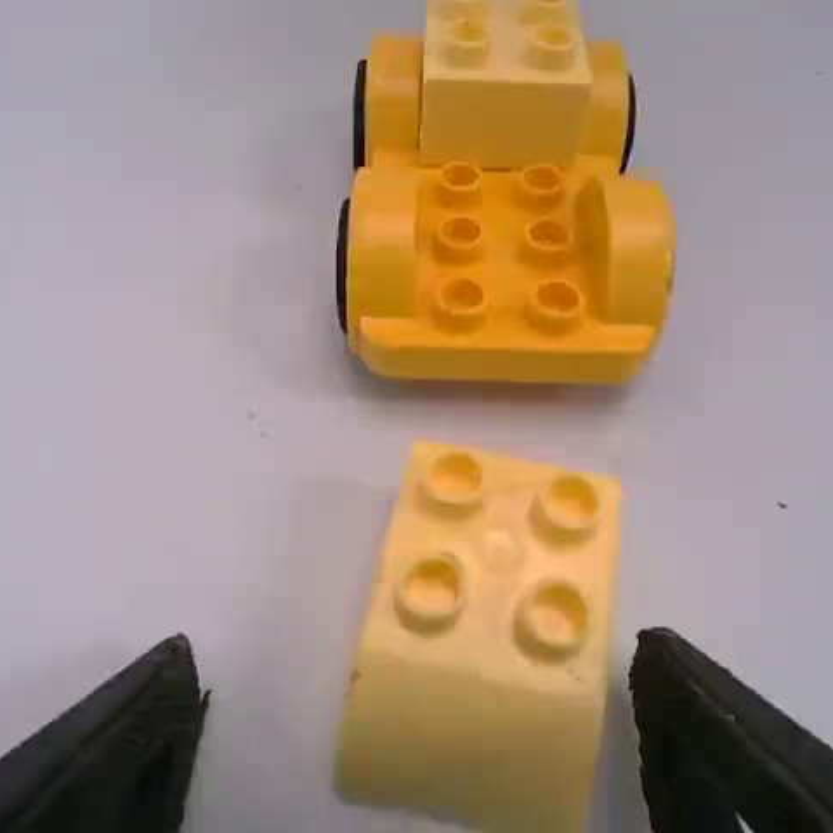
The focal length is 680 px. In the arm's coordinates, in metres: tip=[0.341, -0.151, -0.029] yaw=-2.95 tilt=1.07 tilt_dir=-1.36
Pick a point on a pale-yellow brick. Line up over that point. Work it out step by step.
Pale-yellow brick: pixel (504, 96)
Where the gripper would land: (417, 669)
Error right in the image ≈ 0.019 m
Error up in the image ≈ 0.096 m
Image right, in the arm's axes = (cos(yaw), sin(yaw)) = (cos(-2.95), sin(-2.95)) = (-0.982, -0.190)
Image up, in the arm's axes = (-sin(yaw), cos(yaw)) = (0.190, -0.982)
Move = error right × image right + error up × image up = 0.019 × (-0.982, -0.190) + 0.096 × (0.190, -0.982) = (0.000, -0.098) m
New position = tip + move = (0.341, -0.151) + (0.000, -0.098) = (0.341, -0.249) m
Distance to move = √(0.000² + (-0.098)²) = 0.098 m
Lined up before moving (within 0.02 m)? 0.098 ≥ 0.02, so no
